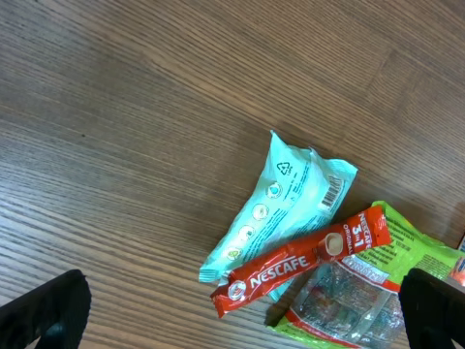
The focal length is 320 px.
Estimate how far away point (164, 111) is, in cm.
22.1
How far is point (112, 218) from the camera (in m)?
0.23
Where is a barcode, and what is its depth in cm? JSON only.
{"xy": [333, 193], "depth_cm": 24.1}
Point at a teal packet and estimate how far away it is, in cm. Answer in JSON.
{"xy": [292, 205], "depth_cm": 22.9}
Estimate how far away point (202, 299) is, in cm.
27.5
